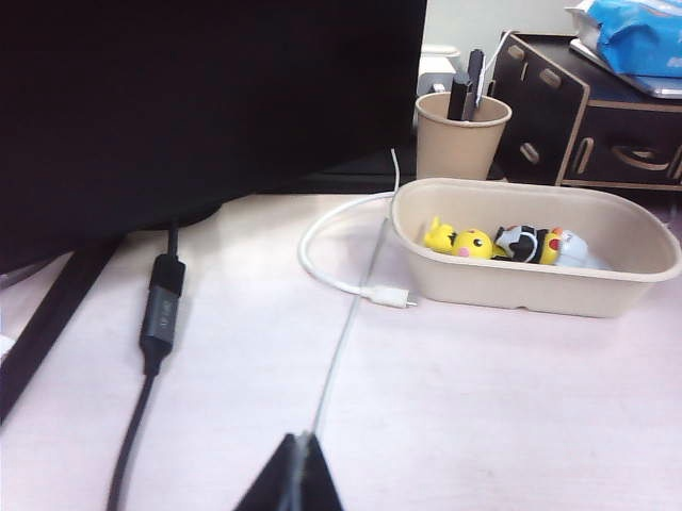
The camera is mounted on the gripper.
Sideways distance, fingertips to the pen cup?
89 mm right

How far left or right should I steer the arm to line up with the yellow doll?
86 mm right

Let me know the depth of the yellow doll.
344 mm

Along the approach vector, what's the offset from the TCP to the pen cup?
301 mm

